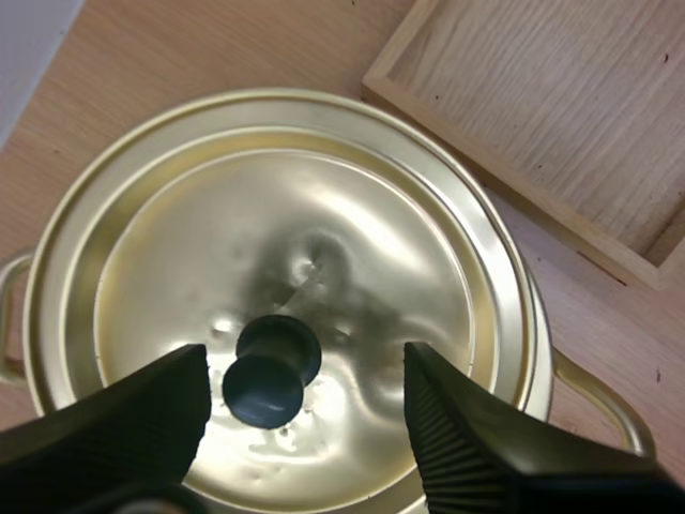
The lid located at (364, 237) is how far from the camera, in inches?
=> Maybe 5.5 inches.
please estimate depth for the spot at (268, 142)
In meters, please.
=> The depth is 0.131 meters.
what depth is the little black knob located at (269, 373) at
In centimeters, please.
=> Around 11.4 centimeters.
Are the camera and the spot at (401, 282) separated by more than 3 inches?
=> Yes.
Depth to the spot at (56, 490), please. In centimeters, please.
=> That's 6.5 centimeters.
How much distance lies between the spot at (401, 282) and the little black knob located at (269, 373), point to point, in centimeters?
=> I'd say 5.3 centimeters.
